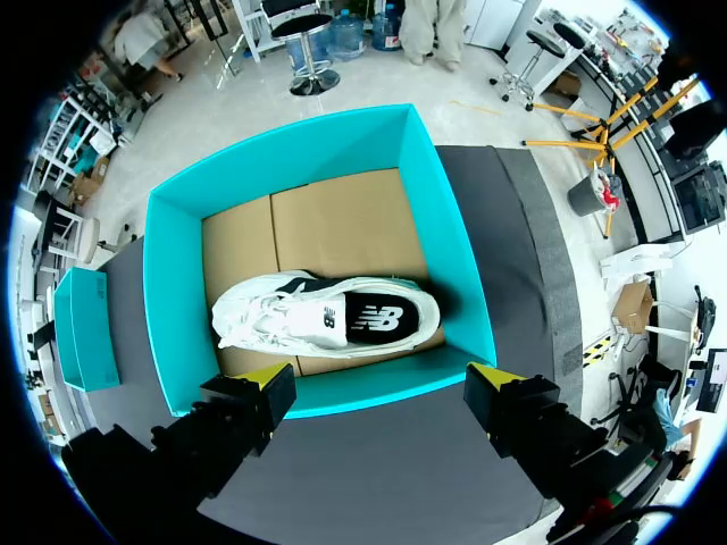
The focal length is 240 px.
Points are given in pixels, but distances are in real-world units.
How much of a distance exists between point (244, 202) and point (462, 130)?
147.3 centimetres

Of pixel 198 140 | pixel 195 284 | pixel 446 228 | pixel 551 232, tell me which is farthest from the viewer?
pixel 198 140

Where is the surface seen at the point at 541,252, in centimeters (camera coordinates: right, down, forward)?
(28.6, -4.8, 35.8)

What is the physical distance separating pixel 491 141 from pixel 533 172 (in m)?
1.20

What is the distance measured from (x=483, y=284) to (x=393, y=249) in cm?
14.8

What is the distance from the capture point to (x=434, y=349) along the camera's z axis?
0.32 m

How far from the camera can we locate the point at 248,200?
1.079 ft

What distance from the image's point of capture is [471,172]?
367 mm

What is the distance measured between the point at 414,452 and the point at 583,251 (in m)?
1.64

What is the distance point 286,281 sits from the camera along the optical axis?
27.8 centimetres

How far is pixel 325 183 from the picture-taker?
1.124 ft

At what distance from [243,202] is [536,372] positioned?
22.71 inches

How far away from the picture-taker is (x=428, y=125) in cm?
126.3

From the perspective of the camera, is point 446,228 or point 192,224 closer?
point 446,228

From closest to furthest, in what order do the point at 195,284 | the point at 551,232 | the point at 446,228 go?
1. the point at 446,228
2. the point at 195,284
3. the point at 551,232

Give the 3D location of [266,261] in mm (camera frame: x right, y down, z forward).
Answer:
(-171, -26, 326)

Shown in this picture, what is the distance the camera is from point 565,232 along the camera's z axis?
46.75 inches

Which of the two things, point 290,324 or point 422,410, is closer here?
point 290,324

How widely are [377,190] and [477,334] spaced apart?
25.1 centimetres

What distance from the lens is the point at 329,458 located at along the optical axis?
300mm

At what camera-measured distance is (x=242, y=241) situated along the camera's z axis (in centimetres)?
32.7

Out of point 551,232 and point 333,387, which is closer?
point 333,387

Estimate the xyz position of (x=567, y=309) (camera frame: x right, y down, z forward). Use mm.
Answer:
(352, 57, 350)
